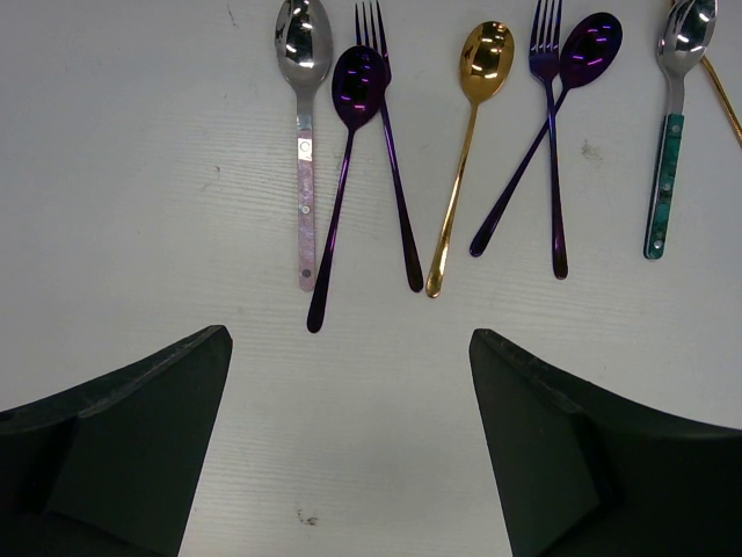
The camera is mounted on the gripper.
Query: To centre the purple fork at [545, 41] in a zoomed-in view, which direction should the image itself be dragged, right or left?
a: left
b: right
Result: a
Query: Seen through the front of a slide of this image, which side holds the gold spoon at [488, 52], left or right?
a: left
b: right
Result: b
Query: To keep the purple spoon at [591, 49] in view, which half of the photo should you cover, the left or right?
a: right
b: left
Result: b
